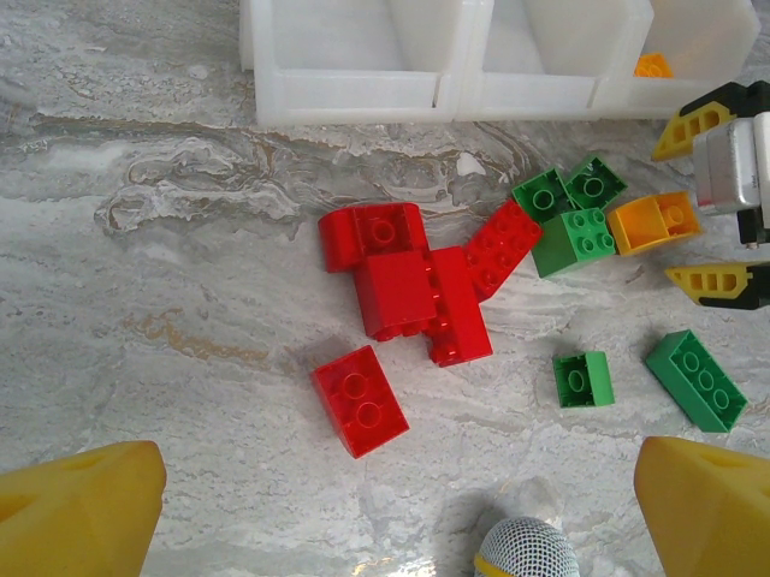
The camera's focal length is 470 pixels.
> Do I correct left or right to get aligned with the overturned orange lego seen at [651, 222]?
To reach the overturned orange lego seen at [651, 222], the hand has to go right.
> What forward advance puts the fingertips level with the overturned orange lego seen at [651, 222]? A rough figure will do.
Looking down the gripper's axis, the fingertips are behind the overturned orange lego seen at [651, 222] by 0.24 m.
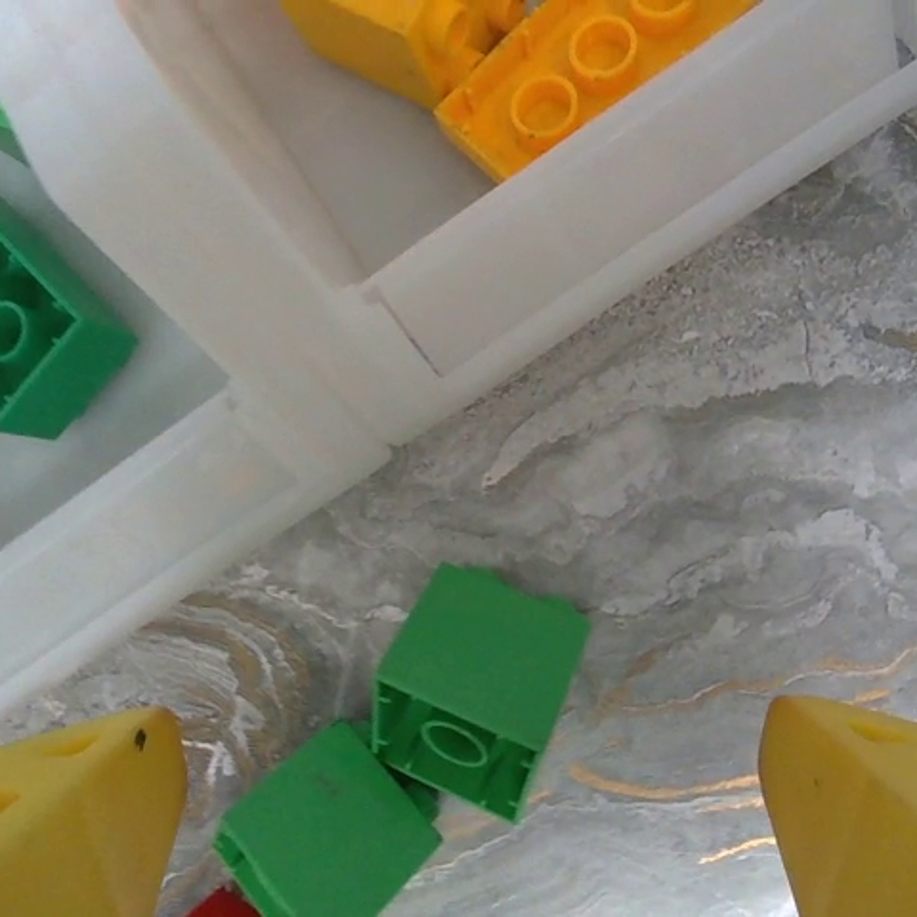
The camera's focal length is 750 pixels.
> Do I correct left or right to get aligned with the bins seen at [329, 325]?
To reach the bins seen at [329, 325], the hand has to go left.
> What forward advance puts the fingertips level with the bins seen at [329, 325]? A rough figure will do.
Looking down the gripper's axis, the fingertips are behind the bins seen at [329, 325] by 0.04 m.
